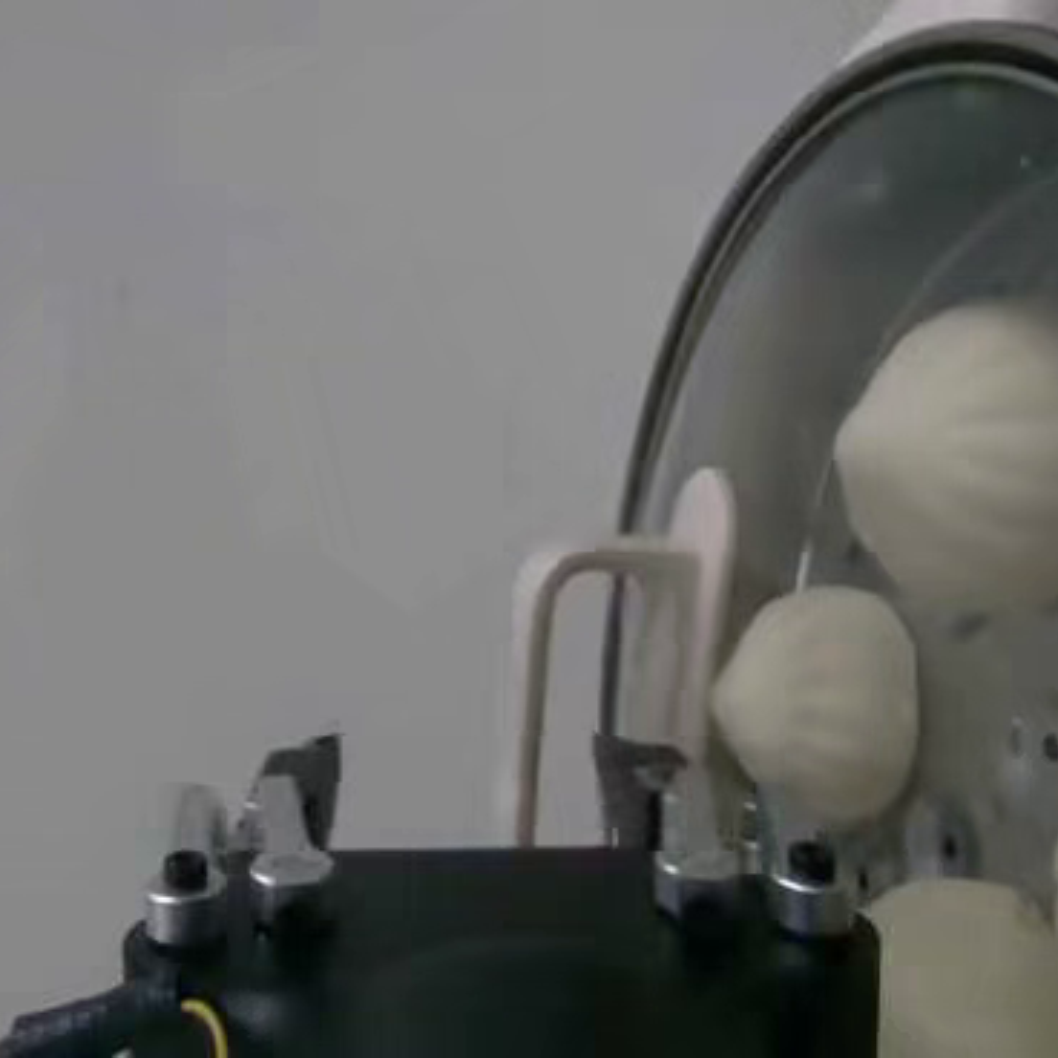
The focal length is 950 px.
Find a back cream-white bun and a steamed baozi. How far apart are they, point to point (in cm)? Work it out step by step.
Back cream-white bun: at (970, 967), depth ≈ 21.2 cm
Steamed baozi: at (996, 435), depth ≈ 21.3 cm
Difference in the image plane ≈ 12.1 cm
Depth difference = 21.3 − 21.2 = 0.1 cm
Straight-line distance = √(difference in the image plane² + depth difference²) = √(12.1² + 0.1²) = 12.1 cm
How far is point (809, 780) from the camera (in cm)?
28.5
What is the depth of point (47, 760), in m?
0.51
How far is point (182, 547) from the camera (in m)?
0.51
